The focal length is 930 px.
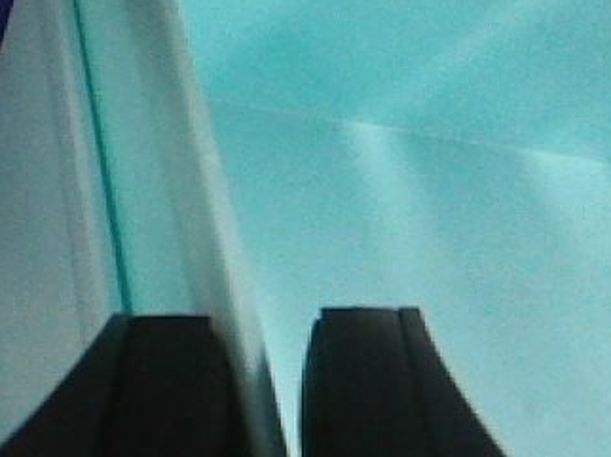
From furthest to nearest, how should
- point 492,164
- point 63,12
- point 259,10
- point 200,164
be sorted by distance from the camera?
point 492,164 → point 259,10 → point 63,12 → point 200,164

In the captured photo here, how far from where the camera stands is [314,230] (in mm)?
286

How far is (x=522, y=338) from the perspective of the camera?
0.999 ft

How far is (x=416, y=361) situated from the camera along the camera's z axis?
9.9cm

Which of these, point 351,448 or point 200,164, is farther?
point 200,164

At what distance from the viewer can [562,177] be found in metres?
0.361

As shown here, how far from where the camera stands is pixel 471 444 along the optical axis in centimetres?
8.7

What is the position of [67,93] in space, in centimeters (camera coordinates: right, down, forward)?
(-4.6, -2.6, 17.7)

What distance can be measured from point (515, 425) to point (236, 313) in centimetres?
18.8

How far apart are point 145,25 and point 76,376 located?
0.073 m

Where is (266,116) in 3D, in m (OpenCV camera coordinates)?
(-0.012, -0.035, 0.294)

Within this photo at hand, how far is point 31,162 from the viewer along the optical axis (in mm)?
207

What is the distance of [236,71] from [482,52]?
0.089 m

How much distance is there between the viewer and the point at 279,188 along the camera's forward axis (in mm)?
284

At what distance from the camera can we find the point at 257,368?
4.26 inches

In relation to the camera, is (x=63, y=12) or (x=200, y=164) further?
(x=63, y=12)

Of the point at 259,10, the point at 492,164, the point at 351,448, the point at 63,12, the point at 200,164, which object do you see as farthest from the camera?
the point at 492,164

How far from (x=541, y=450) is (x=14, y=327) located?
0.152m

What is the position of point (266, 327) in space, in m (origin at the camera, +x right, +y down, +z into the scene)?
(-0.011, 0.027, 0.267)

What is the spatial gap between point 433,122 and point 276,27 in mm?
85

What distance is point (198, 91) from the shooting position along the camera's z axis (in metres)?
0.137

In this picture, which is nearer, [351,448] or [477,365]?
[351,448]

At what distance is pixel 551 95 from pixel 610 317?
79mm
